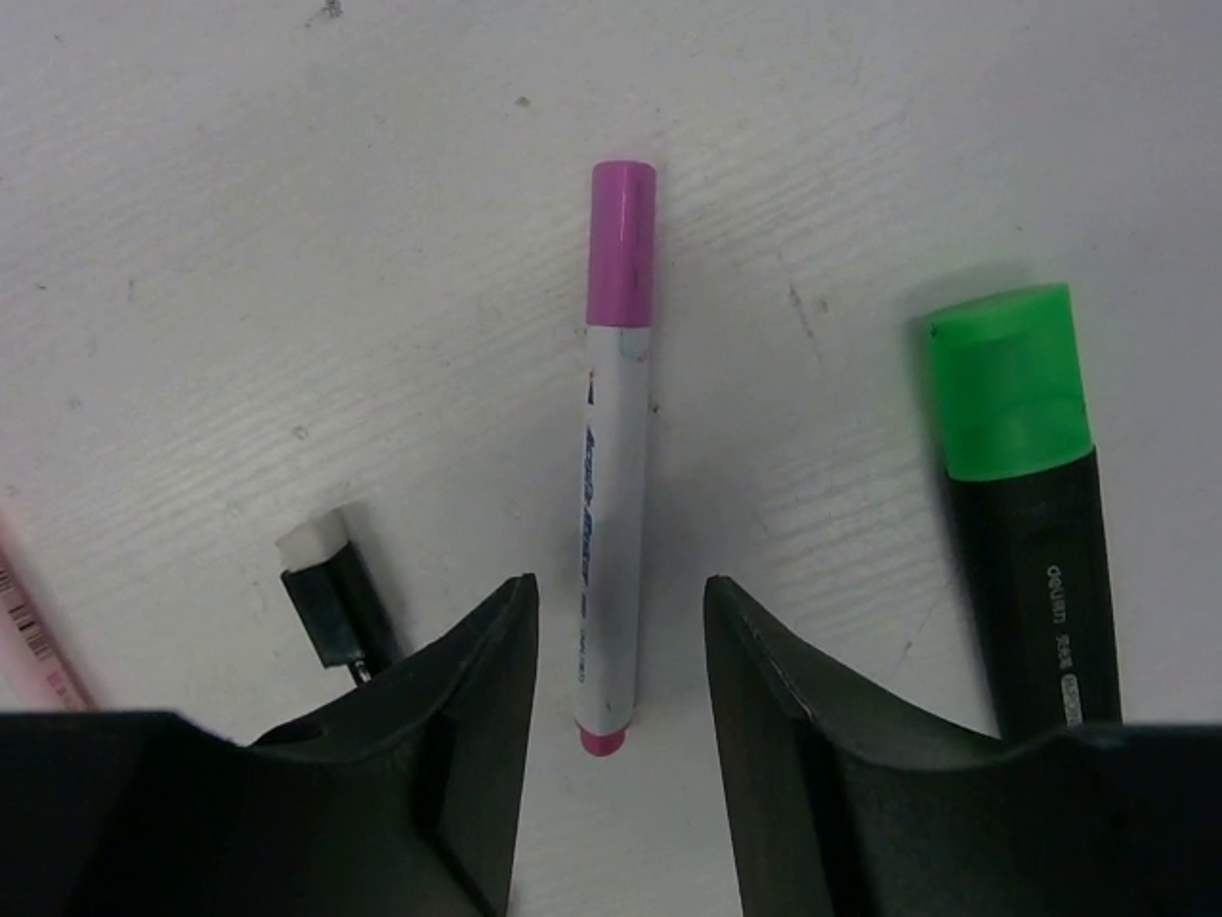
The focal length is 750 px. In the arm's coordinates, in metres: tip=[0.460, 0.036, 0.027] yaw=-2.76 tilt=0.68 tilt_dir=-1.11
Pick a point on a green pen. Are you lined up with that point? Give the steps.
Green pen: at (1007, 377)
Where the gripper would land, going straight down: (622, 547)
Error right in the image ≈ 0.073 m
Error up in the image ≈ 0.037 m
Image right, in the arm's axes = (cos(yaw), sin(yaw)) = (cos(-2.76), sin(-2.76)) = (-0.928, -0.372)
Image up, in the arm's axes = (-sin(yaw), cos(yaw)) = (0.372, -0.928)
Move = error right * image right + error up * image up = 0.073 * (-0.928, -0.372) + 0.037 * (0.372, -0.928) = (-0.054, -0.061) m
New position = tip + move = (0.460, 0.036) + (-0.054, -0.061) = (0.406, -0.025) m
Length of the move = sqrt((-0.054)^2 + (-0.061)^2) = 0.081 m
Lined up (within 0.02 m)? 0.081 >= 0.02, so no
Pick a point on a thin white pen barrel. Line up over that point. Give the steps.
Thin white pen barrel: at (617, 392)
Where the gripper would land, going straight down: (622, 547)
Error right in the image ≈ -0.001 m
Error up in the image ≈ 0.033 m
Image right, in the arm's axes = (cos(yaw), sin(yaw)) = (cos(-2.76), sin(-2.76)) = (-0.928, -0.372)
Image up, in the arm's axes = (-sin(yaw), cos(yaw)) = (0.372, -0.928)
Move = error right * image right + error up * image up = -0.001 * (-0.928, -0.372) + 0.033 * (0.372, -0.928) = (0.013, -0.030) m
New position = tip + move = (0.460, 0.036) + (0.013, -0.030) = (0.473, 0.006) m
Length of the move = sqrt(0.013^2 + (-0.030)^2) = 0.033 m
Lined up already (within 0.02 m)? 0.033 >= 0.02, so no
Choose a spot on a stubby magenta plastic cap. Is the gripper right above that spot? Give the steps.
Stubby magenta plastic cap: at (625, 186)
Where the gripper would land, going straight down: (622, 547)
Error right in the image ≈ 0.001 m
Error up in the image ≈ 0.073 m
Image right, in the arm's axes = (cos(yaw), sin(yaw)) = (cos(-2.76), sin(-2.76)) = (-0.928, -0.372)
Image up, in the arm's axes = (-sin(yaw), cos(yaw)) = (0.372, -0.928)
Move = error right * image right + error up * image up = 0.001 * (-0.928, -0.372) + 0.073 * (0.372, -0.928) = (0.026, -0.068) m
New position = tip + move = (0.460, 0.036) + (0.026, -0.068) = (0.486, -0.032) m
Length of the move = sqrt(0.026^2 + (-0.068)^2) = 0.073 m
Lined up (within 0.02 m)? 0.073 >= 0.02, so no
